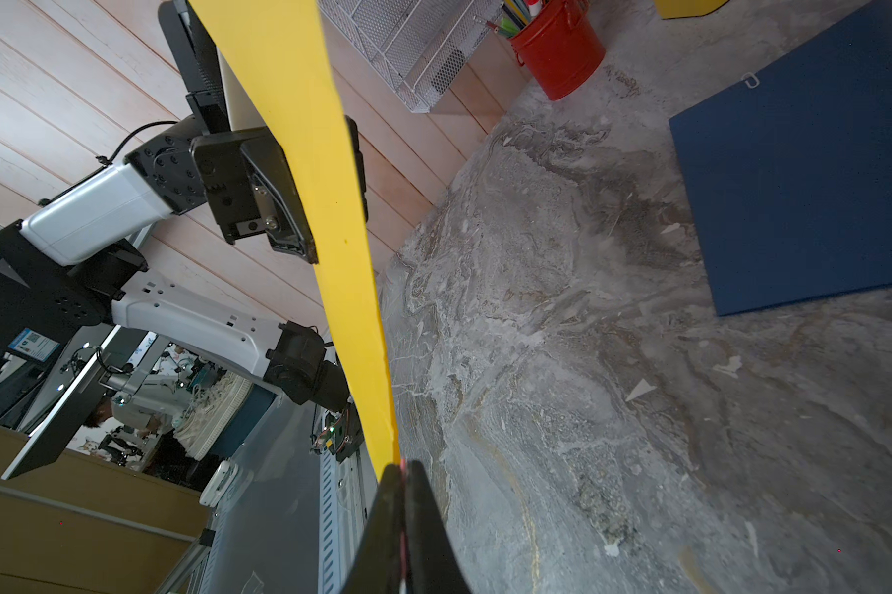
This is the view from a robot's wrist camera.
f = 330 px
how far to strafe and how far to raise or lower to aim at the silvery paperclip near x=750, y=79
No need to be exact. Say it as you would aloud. right: twelve inches, up: four inches
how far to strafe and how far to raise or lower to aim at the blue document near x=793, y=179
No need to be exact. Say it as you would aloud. right: eleven inches, up: two inches
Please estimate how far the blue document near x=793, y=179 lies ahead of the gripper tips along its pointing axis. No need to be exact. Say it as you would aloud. seven inches
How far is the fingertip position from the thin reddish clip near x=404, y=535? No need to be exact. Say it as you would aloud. one inch
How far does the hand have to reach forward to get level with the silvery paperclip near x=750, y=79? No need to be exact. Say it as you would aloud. eleven inches
